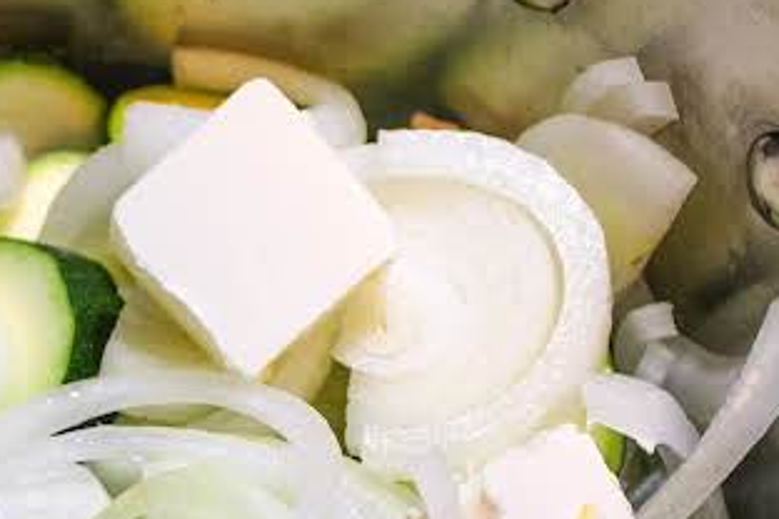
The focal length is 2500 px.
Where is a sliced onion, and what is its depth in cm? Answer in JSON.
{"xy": [568, 323], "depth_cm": 39.5}
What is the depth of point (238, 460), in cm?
38.5
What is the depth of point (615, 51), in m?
0.412
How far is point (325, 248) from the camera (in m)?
0.394
